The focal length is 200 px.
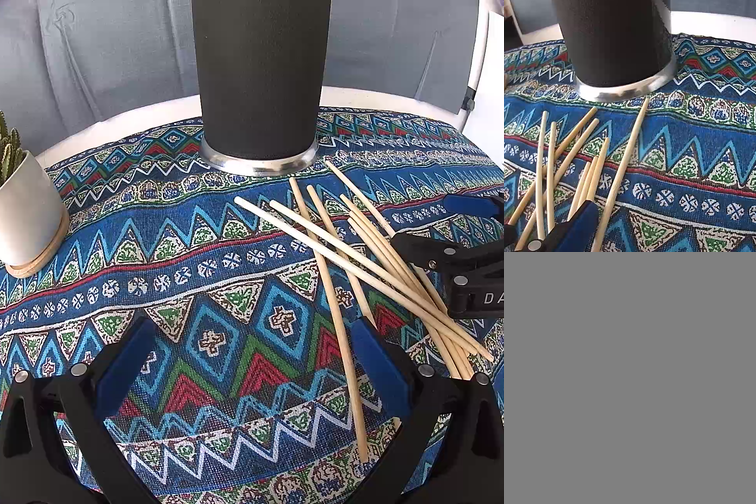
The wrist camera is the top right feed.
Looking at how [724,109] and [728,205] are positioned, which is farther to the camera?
[724,109]

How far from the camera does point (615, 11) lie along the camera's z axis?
0.133 m

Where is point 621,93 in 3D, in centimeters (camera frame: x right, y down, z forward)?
(-0.9, -2.9, 18.3)

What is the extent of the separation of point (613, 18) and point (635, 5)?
18mm

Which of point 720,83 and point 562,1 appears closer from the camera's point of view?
point 562,1

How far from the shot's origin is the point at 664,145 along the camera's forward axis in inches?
5.53

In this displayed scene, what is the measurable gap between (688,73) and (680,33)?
0.105 m

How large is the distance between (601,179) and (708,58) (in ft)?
0.561

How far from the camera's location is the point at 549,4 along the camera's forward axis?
405 millimetres

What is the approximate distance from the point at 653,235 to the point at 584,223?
3.9 centimetres

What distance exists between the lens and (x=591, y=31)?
0.147 metres

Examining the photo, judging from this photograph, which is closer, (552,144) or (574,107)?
(552,144)

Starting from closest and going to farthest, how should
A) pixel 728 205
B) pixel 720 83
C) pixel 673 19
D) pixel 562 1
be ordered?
pixel 728 205
pixel 562 1
pixel 720 83
pixel 673 19

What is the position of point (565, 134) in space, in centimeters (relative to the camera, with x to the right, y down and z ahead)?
(-5.6, 0.7, 17.0)

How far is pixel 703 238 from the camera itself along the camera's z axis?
0.094 m

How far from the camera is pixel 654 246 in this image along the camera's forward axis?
9.7 cm

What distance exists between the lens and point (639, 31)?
15.0 cm

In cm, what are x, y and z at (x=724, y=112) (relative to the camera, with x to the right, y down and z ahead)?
(7.5, -1.2, 15.1)

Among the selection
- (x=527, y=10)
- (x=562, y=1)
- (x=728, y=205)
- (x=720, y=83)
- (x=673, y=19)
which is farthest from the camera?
(x=527, y=10)

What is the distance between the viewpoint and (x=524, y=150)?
17.0 cm

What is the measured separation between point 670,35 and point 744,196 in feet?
0.508

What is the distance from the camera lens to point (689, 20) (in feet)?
1.055

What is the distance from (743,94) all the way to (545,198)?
0.592ft
